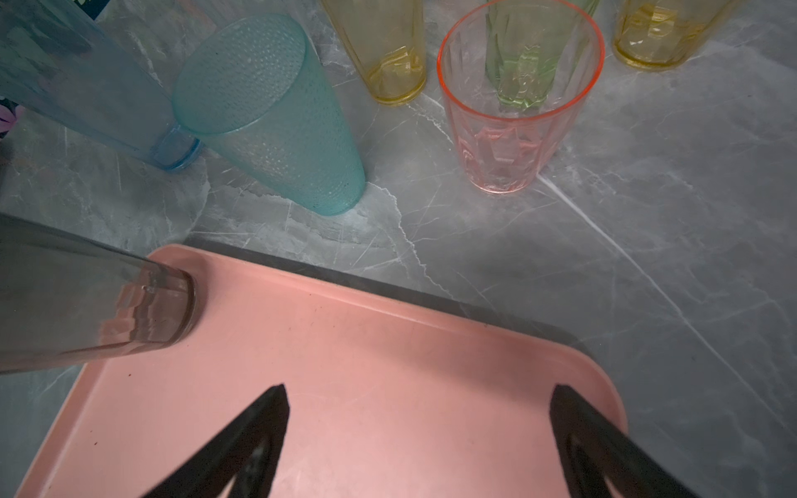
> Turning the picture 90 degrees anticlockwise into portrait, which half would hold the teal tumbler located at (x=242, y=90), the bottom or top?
Bottom
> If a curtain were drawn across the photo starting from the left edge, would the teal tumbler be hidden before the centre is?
Yes
